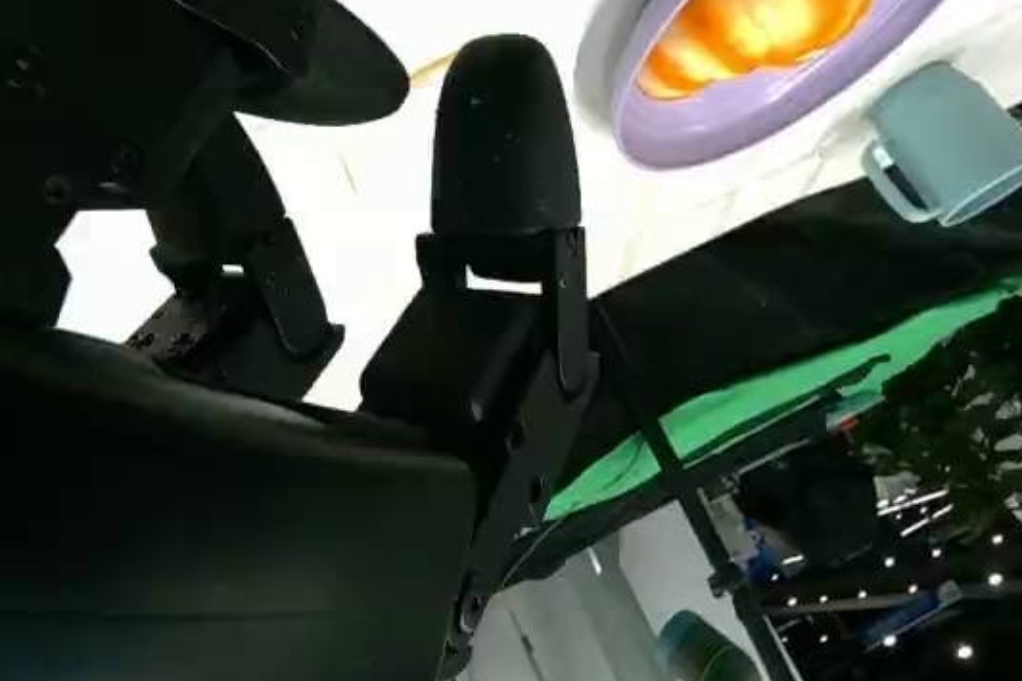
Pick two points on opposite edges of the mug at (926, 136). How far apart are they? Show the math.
Actual span ≈ 10.9 cm
Edge pixels: (884, 94), (994, 204)
Span in pixels = √((994 − 884)² + (204 − 94)²) = 156 px
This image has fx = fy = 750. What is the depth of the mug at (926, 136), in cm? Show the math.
Depth = focal length × actual span ÷ span in pixels = 750 × 10.9 ÷ 156 = 52.4 cm
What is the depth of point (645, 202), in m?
0.481
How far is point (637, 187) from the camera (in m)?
0.459
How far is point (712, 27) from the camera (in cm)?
30.7
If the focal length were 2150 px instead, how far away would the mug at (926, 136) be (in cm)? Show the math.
Depth = focal length × actual span ÷ span in pixels = 2150 × 10.9 ÷ 156 = 150.2 cm
